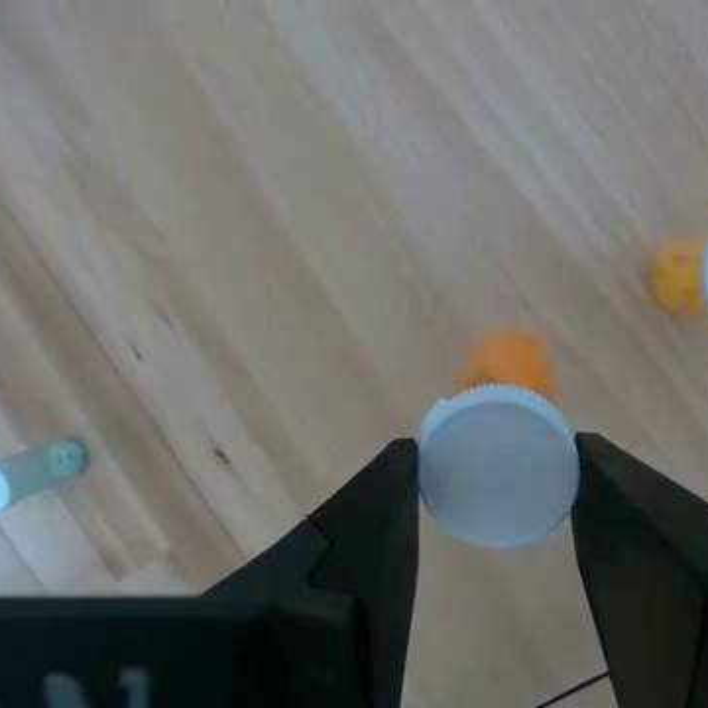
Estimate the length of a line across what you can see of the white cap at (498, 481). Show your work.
Physical size ~ 2.7 cm
Edge pixels: (498, 386), (498, 545)
Size in the image = 545 - 386 = 159 px
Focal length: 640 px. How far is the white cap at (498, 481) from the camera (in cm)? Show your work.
Depth = focal length * physical size / size in the image = 640 * 2.7 / 159 = 10.9 cm
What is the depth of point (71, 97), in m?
0.192
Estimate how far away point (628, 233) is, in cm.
17.5
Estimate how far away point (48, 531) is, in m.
0.375
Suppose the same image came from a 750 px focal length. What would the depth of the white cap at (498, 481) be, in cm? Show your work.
Depth = focal length * physical size / size in the image = 750 * 2.7 / 159 = 12.7 cm
